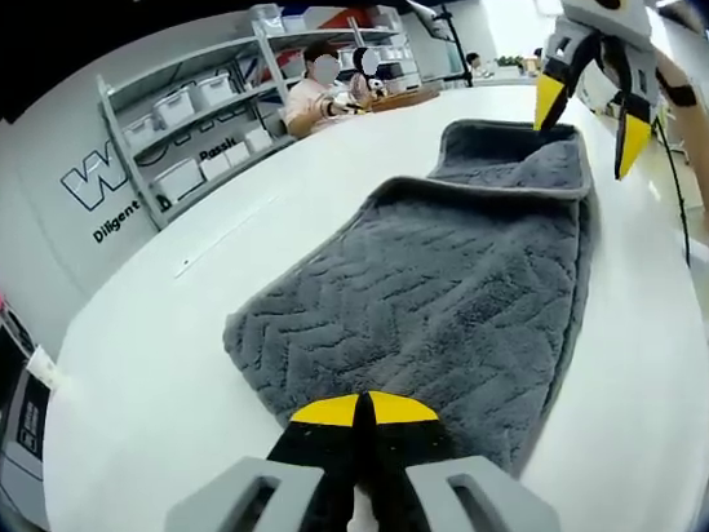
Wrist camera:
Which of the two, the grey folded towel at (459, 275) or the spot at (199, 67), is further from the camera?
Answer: The spot at (199, 67)
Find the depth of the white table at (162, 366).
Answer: About 202 millimetres
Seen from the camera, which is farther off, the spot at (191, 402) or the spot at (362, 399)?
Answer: The spot at (191, 402)
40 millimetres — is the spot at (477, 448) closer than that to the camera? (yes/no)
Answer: No
